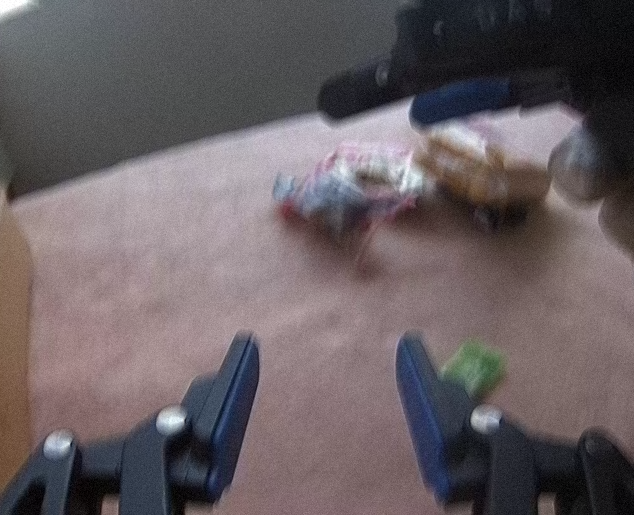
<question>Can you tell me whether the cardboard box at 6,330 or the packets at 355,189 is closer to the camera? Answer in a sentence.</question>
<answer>For the cardboard box at 6,330 versus the packets at 355,189, closer to the camera is the cardboard box.</answer>
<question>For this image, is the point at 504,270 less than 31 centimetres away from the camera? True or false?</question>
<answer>True.</answer>
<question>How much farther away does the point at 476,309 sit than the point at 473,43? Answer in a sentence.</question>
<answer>Relative to the point at 473,43, the point at 476,309 is further back by 12.2 centimetres.</answer>
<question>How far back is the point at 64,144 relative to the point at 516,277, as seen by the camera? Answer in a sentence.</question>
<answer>Relative to the camera, the point at 64,144 is deeper than the point at 516,277 by 43.7 centimetres.</answer>
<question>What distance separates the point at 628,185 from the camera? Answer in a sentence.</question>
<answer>The range from the camera to the point at 628,185 is 10.2 centimetres.</answer>
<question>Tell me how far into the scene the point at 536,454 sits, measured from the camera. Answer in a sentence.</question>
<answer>Relative to the camera, the point at 536,454 sits at a depth of 6.4 centimetres.</answer>
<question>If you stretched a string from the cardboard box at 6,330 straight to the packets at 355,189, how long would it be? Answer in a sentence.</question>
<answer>The cardboard box at 6,330 and the packets at 355,189 sit about 22.3 centimetres from each other.</answer>
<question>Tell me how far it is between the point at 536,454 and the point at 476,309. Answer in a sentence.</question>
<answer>The actual distance between the point at 536,454 and the point at 476,309 is close to 15.3 centimetres.</answer>
